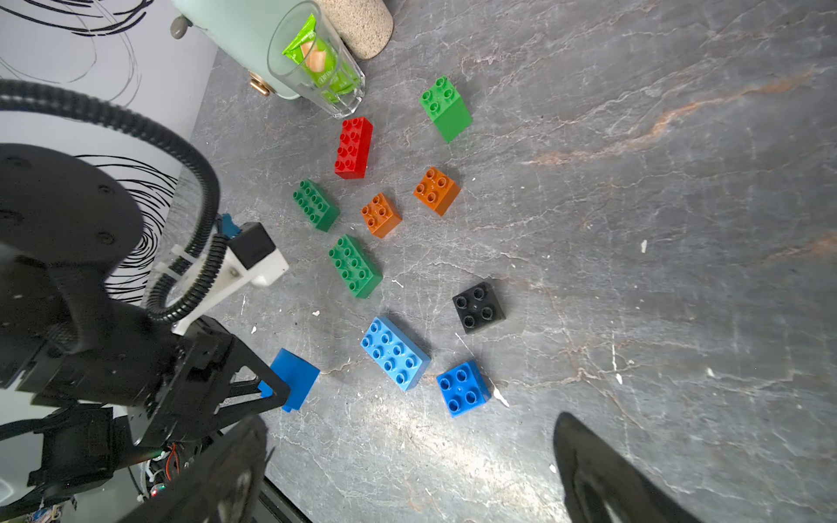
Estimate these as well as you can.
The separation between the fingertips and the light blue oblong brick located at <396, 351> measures 17.7 cm.
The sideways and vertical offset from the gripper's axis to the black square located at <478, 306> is 5.5 cm to the right and 5.2 cm down.
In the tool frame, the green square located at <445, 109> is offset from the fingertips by 3.0 cm to the right, 8.4 cm up and 23.6 cm forward.
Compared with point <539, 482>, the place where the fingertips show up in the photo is higher.
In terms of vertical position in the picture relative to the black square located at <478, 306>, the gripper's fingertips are further down.
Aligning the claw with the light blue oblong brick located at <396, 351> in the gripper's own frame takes 1.5 cm to the left and 10.3 cm down.
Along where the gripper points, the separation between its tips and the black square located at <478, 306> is 13.8 cm.
